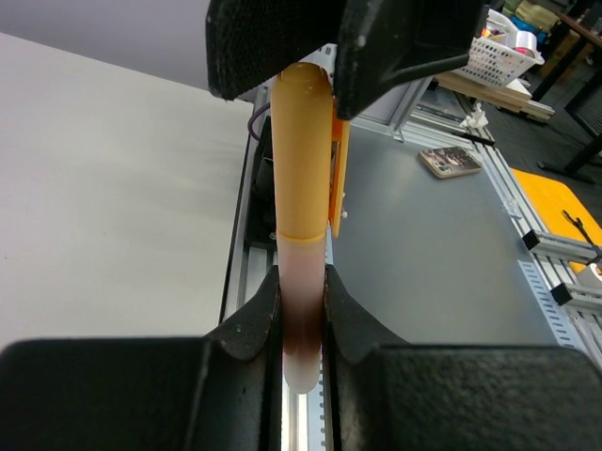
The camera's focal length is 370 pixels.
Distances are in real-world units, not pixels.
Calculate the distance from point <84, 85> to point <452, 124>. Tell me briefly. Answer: About 0.779 metres apart.
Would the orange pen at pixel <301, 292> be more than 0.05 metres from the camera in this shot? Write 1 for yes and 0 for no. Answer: 1
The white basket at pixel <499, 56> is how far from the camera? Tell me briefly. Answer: About 0.845 metres.
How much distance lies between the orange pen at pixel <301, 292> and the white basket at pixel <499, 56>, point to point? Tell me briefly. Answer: Looks like 0.955 metres.
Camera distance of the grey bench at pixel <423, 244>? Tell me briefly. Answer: 0.564 metres.
